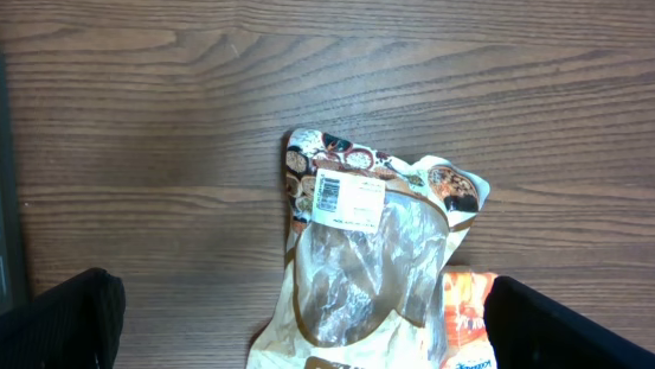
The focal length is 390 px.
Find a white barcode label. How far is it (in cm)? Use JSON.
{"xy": [348, 197], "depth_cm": 27.1}
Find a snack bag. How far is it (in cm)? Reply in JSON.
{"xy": [383, 210], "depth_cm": 27.1}
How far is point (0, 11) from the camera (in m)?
0.286
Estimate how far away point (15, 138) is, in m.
0.291
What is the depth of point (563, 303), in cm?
34.3
